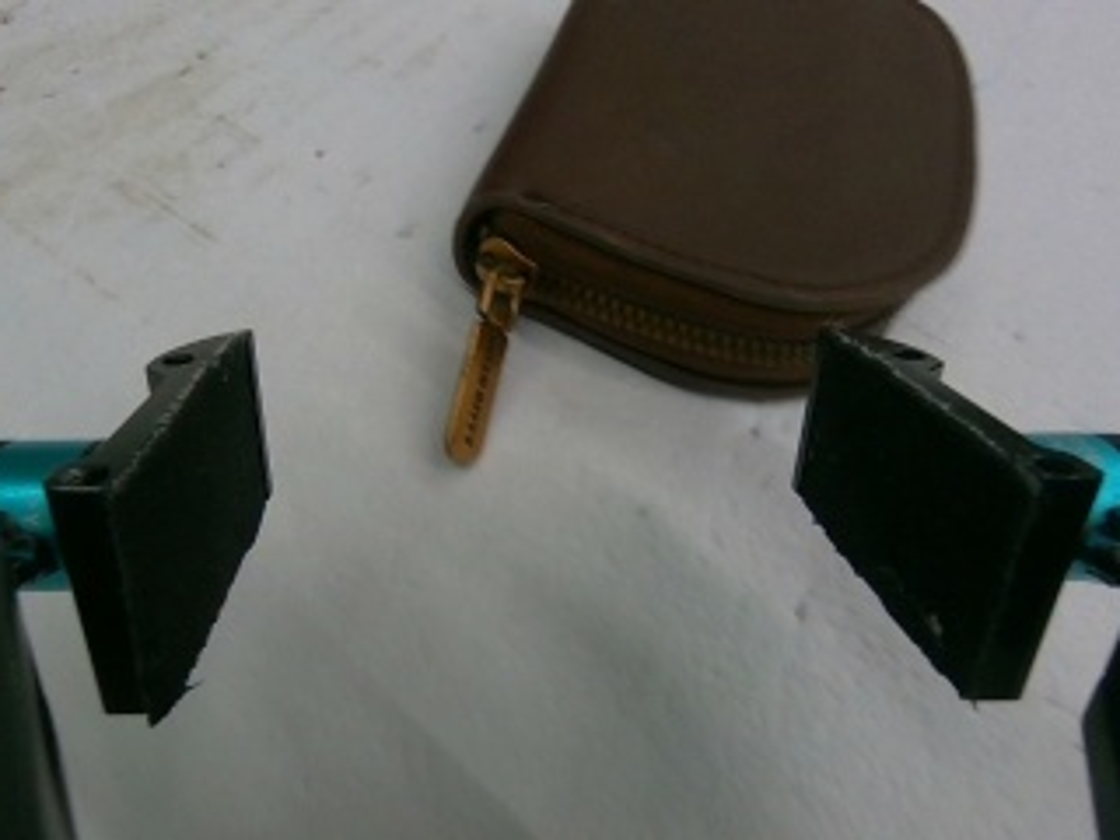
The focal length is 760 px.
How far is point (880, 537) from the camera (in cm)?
9.1
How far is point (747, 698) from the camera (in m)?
0.111
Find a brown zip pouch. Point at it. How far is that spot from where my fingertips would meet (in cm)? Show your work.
Where the fingertips would meet: at (531, 463), depth ≈ 11.2 cm
Brown zip pouch: at (715, 208), depth ≈ 12.7 cm
Ahead = object depth − fingertip depth = 12.7 − 11.2 = 1.5 cm
Right of the fingertips ≈ 3.2 cm
Down from the fingertips ≈ -4.2 cm
Distance = √(ahead² + right² + down²) = √(1.5² + 3.2² + (-4.2)²) = 5.5 cm
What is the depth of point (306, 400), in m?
0.135
